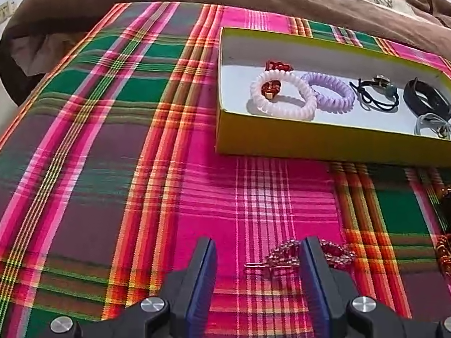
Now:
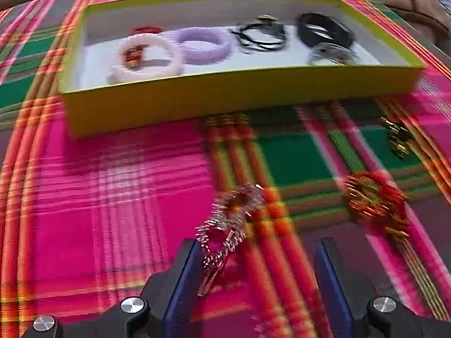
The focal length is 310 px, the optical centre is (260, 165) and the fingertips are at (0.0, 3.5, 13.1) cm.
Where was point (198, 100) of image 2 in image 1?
[330, 146]
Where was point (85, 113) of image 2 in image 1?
[235, 134]
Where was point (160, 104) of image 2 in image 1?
[299, 142]
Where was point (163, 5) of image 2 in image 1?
[295, 45]
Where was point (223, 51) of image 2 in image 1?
[347, 103]
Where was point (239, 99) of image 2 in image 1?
[362, 152]
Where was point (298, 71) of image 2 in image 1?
[411, 138]
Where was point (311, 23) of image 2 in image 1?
[417, 90]
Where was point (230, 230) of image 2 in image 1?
[353, 262]
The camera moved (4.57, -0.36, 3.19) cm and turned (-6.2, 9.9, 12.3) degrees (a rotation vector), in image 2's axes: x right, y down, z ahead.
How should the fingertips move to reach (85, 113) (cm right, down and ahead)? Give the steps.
Same point in image 1: (235, 134)
Lens distortion: too large to triangulate
Depth ≈ 15.2 cm
Right of the camera ≈ -9.8 cm
Down from the camera ≈ -2.9 cm
From the fingertips = (right, down, depth) - fingertips = (-9.8, -2.9, 15.2) - (0.0, 3.5, 13.1) = (-9.8, -6.4, 2.1) cm
Between the fingers? no
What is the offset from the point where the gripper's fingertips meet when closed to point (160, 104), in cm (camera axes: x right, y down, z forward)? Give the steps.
Same point in image 1: (299, 142)
Lens distortion: too large to triangulate
Depth ≈ 16.9 cm
Right of the camera ≈ -5.8 cm
Down from the camera ≈ -3.5 cm
From the fingertips = (right, down, depth) - fingertips = (-5.8, -3.5, 16.9) - (0.0, 3.5, 13.1) = (-5.8, -7.0, 3.8) cm
Between the fingers? no
